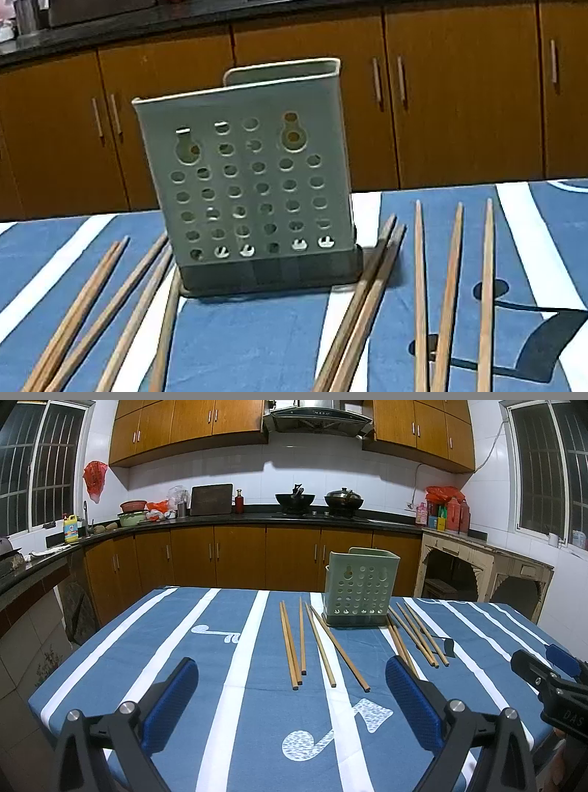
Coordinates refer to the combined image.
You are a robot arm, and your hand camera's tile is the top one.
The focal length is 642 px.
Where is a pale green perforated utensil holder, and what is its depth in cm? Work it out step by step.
Pixel: (252, 185)
Edge pixels: (156, 192), (348, 170)
Span in the image = √((348 - 156)² + (192 - 170)²) = 193 px
Real span ≈ 12.9 cm
Depth = focal length × real span / span in the image = 642 × 12.9 / 193 = 42.9 cm
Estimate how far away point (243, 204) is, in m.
0.412
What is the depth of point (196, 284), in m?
0.436
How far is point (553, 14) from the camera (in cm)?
148.0
